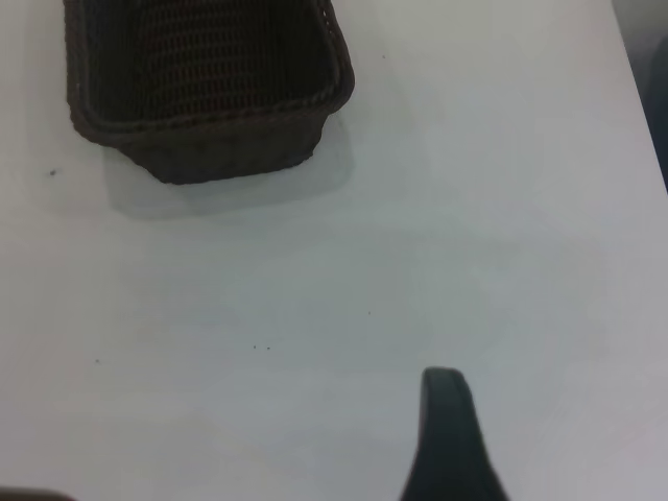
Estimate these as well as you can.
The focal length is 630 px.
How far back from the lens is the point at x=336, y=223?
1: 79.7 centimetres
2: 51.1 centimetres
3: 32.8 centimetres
2
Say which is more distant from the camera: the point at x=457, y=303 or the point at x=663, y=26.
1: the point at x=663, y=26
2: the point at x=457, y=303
1
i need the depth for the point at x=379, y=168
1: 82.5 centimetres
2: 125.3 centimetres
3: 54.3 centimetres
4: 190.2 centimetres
3
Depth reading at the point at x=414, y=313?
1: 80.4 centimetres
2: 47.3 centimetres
2
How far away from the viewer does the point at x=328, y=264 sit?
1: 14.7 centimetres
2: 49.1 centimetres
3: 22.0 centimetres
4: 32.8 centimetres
2
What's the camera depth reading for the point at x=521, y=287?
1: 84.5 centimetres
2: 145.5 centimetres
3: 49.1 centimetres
3
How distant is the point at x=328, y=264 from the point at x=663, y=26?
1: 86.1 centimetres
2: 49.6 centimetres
2
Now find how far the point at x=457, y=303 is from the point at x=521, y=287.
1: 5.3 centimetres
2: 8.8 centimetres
1
